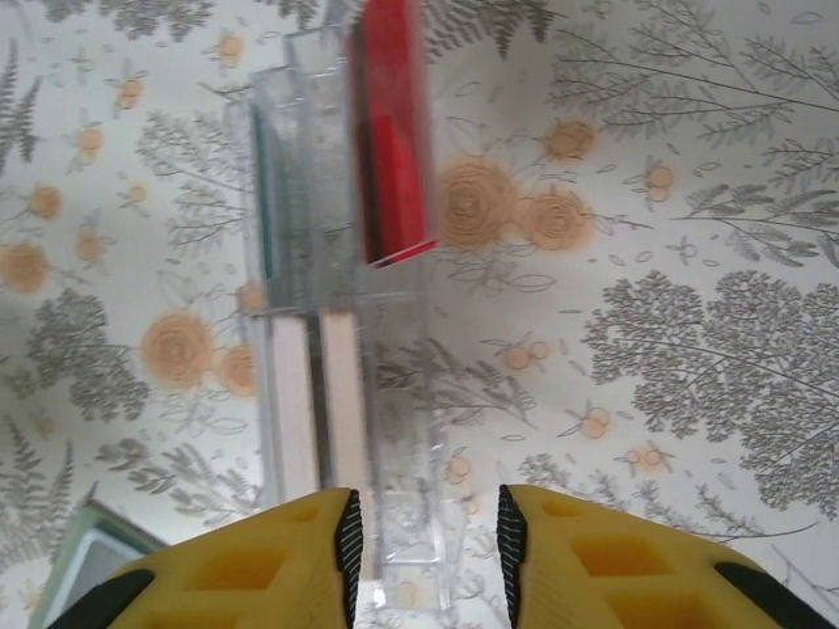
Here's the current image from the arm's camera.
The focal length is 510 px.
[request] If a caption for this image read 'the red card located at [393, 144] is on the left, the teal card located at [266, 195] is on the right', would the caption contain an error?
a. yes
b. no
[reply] a
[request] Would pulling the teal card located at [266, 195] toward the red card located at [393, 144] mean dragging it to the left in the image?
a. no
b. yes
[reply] a
